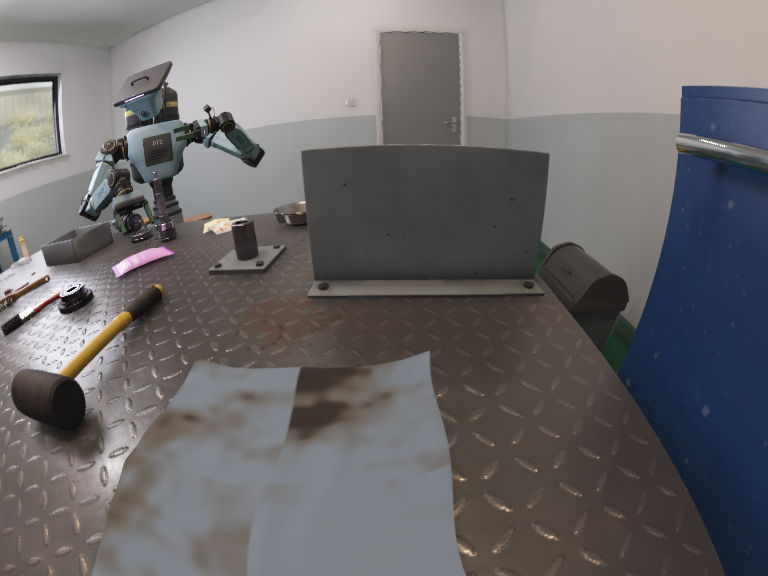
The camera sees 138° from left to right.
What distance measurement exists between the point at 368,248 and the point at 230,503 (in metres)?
0.357

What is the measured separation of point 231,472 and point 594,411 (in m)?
0.307

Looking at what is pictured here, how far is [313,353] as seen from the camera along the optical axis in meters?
0.328

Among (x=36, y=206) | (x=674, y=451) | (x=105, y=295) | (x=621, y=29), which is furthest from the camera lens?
(x=36, y=206)

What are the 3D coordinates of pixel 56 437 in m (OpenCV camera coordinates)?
(-0.339, 0.155, 0.176)

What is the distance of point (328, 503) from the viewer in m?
0.176

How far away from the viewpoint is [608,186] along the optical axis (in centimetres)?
136.5

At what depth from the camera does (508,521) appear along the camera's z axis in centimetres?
15.6

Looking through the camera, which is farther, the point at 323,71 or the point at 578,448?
the point at 323,71

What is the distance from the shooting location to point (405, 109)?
2802 millimetres

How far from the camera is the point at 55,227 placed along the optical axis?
2129mm

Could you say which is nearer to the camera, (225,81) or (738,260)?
(738,260)

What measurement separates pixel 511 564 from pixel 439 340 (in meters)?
0.240

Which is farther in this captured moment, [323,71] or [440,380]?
[323,71]

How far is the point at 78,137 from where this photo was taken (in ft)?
7.307

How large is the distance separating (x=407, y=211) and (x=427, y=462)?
314mm

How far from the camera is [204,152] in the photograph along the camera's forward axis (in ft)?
9.867

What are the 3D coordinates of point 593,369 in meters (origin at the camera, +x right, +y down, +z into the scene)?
(0.220, 0.086, 0.277)

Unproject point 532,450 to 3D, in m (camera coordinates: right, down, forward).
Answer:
(0.115, 0.125, 0.205)

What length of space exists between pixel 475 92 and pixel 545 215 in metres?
1.499

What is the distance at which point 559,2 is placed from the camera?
4.295 feet

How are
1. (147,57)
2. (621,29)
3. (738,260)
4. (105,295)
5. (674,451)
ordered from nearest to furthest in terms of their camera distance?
(738,260)
(674,451)
(105,295)
(621,29)
(147,57)

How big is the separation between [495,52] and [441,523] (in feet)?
11.718
